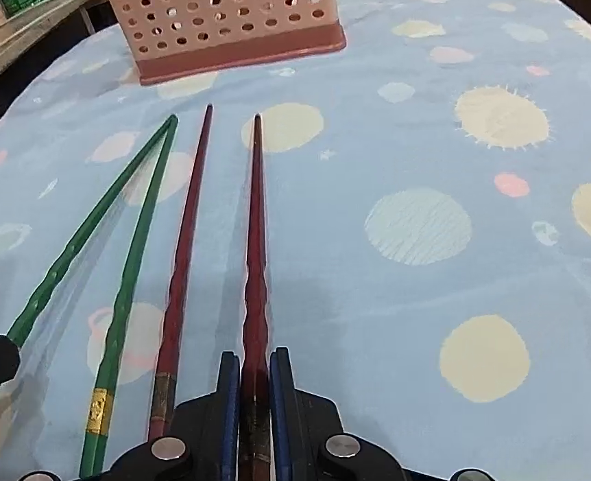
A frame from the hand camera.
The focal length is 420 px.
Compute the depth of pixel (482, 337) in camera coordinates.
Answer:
Pixel (482, 337) appears at a camera distance of 0.147 metres.
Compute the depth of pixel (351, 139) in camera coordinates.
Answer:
Pixel (351, 139) appears at a camera distance of 0.238 metres.
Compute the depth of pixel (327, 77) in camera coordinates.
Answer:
Pixel (327, 77) appears at a camera distance of 0.289 metres.
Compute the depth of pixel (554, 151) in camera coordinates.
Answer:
Pixel (554, 151) appears at a camera distance of 0.205 metres.
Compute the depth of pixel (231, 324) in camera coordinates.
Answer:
Pixel (231, 324) appears at a camera distance of 0.170 metres.
